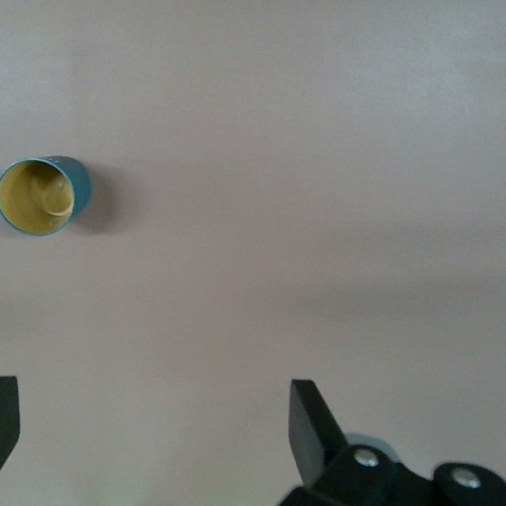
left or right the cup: Left.
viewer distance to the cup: 22.2 inches.
